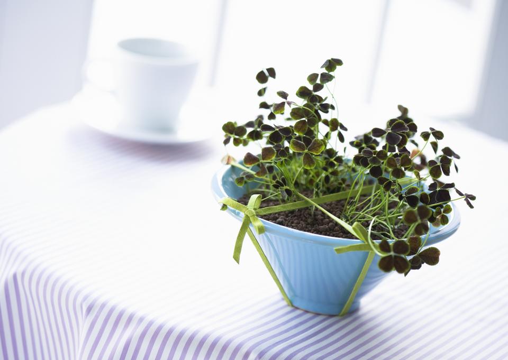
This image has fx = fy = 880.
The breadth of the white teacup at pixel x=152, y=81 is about 91 millimetres.
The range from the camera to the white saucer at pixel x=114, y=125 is 873 millimetres.
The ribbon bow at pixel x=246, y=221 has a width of 31 millimetres.
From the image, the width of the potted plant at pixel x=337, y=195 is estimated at 161 millimetres.
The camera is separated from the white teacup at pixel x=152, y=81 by 851 millimetres.
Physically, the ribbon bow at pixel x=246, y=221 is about 44 millimetres in length.
